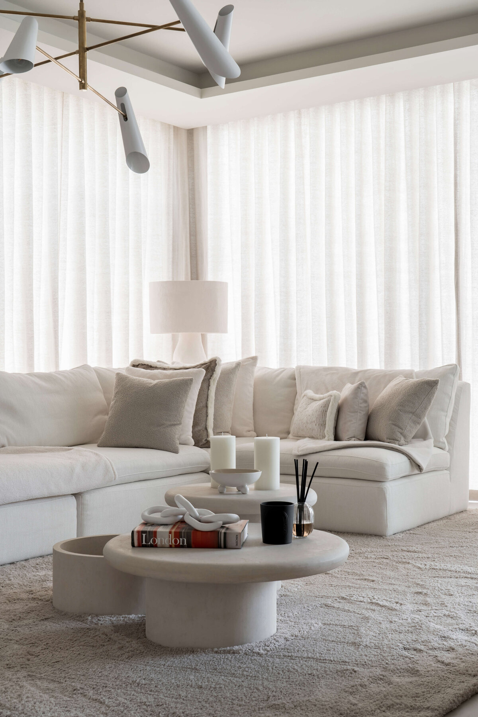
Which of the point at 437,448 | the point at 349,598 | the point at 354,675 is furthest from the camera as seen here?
the point at 437,448

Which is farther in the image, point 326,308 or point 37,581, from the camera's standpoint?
point 326,308

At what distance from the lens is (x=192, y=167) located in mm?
6078

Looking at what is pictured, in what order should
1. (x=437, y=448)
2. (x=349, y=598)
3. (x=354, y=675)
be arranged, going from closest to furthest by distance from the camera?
(x=354, y=675), (x=349, y=598), (x=437, y=448)

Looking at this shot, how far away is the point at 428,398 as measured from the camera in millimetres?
3939

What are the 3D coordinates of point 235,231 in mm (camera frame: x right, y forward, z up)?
(-31, 5883, 1031)

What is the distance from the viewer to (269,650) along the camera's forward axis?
2.04m

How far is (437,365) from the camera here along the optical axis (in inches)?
197

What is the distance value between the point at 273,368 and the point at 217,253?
1192 mm

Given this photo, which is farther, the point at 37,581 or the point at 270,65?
the point at 270,65

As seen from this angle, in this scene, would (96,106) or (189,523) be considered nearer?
(189,523)

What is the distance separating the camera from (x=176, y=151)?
5996 millimetres

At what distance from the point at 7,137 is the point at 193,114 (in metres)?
1.53

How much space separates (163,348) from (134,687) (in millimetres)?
4181

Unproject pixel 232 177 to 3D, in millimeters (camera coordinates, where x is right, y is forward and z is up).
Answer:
(-50, 5891, 1473)

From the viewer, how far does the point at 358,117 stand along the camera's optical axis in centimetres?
530

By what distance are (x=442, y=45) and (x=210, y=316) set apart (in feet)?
7.27

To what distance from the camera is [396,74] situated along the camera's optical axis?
474 centimetres

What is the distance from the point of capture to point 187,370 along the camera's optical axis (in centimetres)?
431

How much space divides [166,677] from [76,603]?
25.1 inches

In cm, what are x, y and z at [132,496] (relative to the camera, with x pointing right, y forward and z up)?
(-53, 358, -68)

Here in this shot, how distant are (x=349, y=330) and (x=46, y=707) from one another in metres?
3.96

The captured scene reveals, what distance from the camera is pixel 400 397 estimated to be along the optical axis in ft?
13.0
